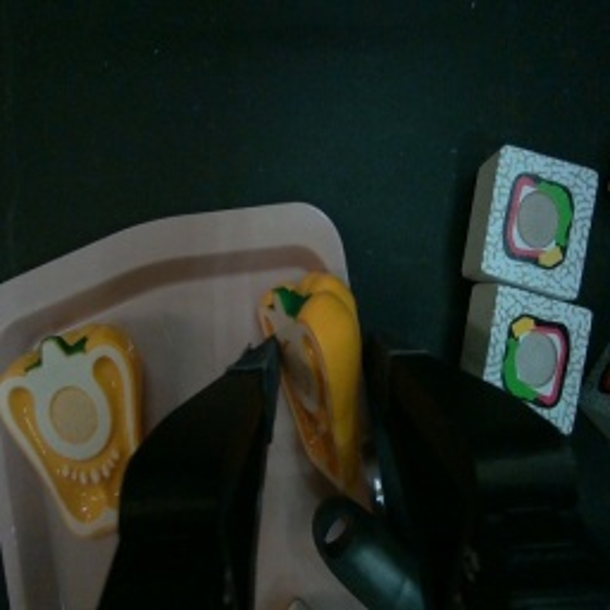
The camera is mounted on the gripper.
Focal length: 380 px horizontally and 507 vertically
point-to-point distance the spot at (446, 372)–the pink tray seen at (167, 277):
11.3 cm
deeper object, the spot at (189, 523) vs the pink tray seen at (167, 277):
the pink tray seen at (167, 277)
est. distance the spot at (189, 523) to the spot at (370, 218):
12.0 cm
spatial distance the spot at (523, 418) to the spot at (358, 27):
13.9 cm
the spot at (358, 27) camera depth:
16.2 cm
